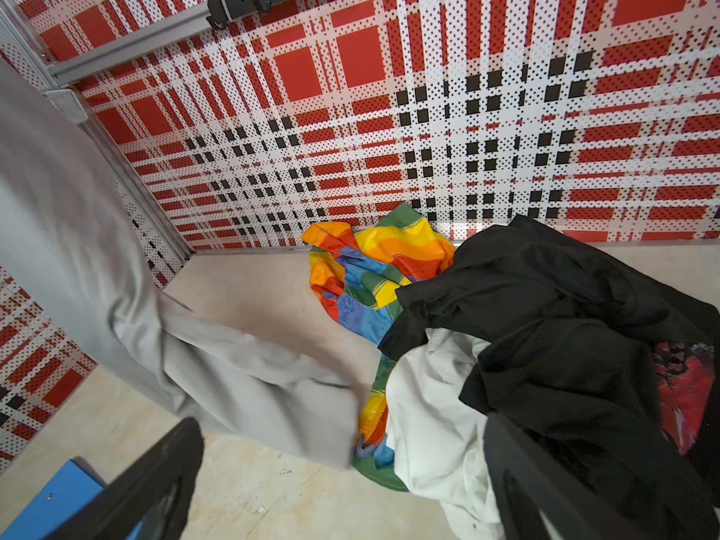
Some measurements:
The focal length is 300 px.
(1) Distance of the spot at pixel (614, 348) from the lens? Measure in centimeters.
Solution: It's roughly 25.4 centimeters from the lens.
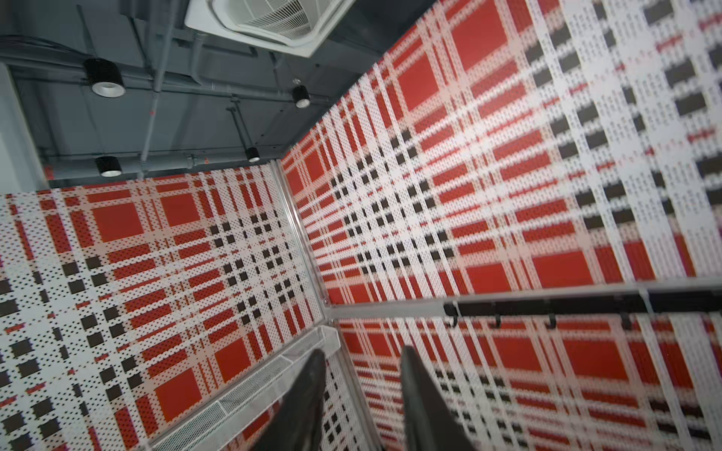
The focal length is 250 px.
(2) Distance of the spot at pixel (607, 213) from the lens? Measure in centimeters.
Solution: It's roughly 34.6 centimeters from the lens.
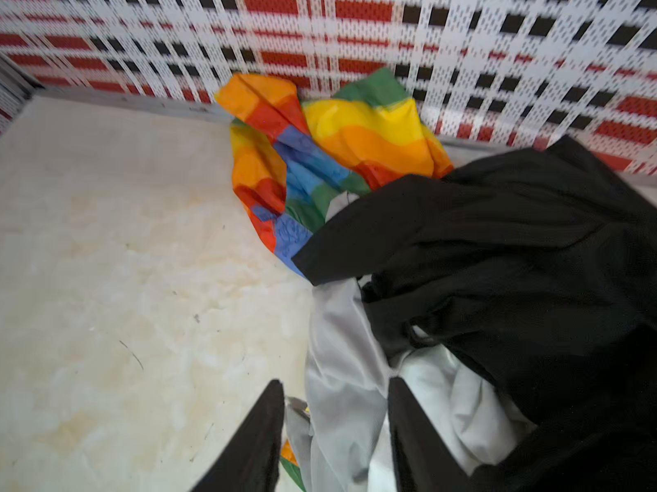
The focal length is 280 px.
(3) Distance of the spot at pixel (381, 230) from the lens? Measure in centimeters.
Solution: It's roughly 25.2 centimeters from the lens.
